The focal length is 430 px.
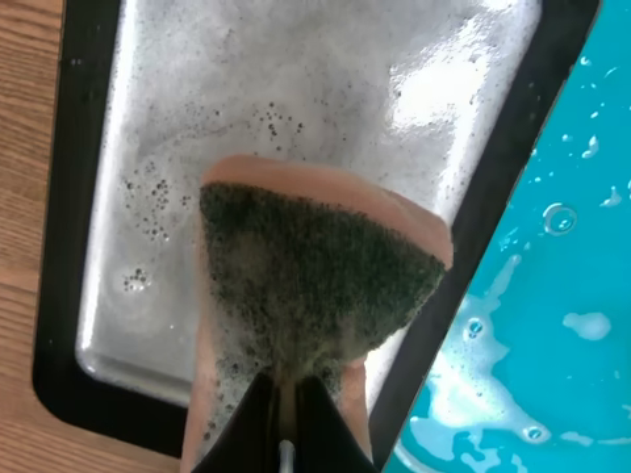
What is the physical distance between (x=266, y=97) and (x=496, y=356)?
180mm

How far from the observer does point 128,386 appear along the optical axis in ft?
0.80

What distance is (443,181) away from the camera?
7.98 inches

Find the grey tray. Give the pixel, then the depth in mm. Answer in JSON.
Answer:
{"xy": [168, 105], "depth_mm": 199}

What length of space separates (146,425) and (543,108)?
24.3cm

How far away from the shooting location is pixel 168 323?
234mm

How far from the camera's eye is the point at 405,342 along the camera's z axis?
22.5cm

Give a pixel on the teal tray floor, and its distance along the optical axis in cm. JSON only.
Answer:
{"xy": [614, 289], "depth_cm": 21.9}

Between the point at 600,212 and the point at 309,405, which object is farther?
the point at 600,212

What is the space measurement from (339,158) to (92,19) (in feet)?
0.40

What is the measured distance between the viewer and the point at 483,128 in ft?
0.64

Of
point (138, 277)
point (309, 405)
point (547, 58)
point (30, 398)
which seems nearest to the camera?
point (309, 405)

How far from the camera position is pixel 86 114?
0.18m

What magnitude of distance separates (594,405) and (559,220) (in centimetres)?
11.0

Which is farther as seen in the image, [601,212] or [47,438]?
[47,438]

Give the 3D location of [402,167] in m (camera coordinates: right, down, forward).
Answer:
(0.040, -0.032, 0.202)

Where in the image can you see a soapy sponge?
(312,277)

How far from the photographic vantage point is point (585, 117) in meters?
0.20

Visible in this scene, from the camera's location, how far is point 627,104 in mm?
194

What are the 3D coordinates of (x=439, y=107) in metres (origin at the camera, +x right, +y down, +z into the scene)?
(0.055, -0.057, 0.193)
